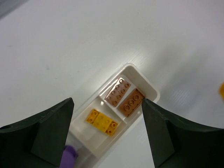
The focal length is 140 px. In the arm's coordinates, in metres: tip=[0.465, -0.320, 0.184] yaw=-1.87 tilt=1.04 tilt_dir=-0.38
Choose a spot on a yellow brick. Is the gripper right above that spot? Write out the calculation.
Yellow brick: pixel (102, 122)
Where the gripper would land: (100, 104)
Gap right in the image ~ 0.003 m
Gap up in the image ~ -0.038 m
Image right, in the arm's axes = (cos(yaw), sin(yaw)) = (cos(-1.87), sin(-1.87)) = (-0.295, -0.956)
Image up, in the arm's axes = (-sin(yaw), cos(yaw)) = (0.956, -0.295)
Move = gap right * image right + gap up * image up = 0.003 * (-0.295, -0.956) + (-0.038) * (0.956, -0.295) = (-0.037, 0.008) m
Target = tip + move = (0.465, -0.320) + (-0.037, 0.008) = (0.428, -0.312) m
Length of the move = sqrt((-0.037)**2 + 0.008**2) = 0.038 m
Lined up (within 0.02 m)? 0.038 >= 0.02, so no
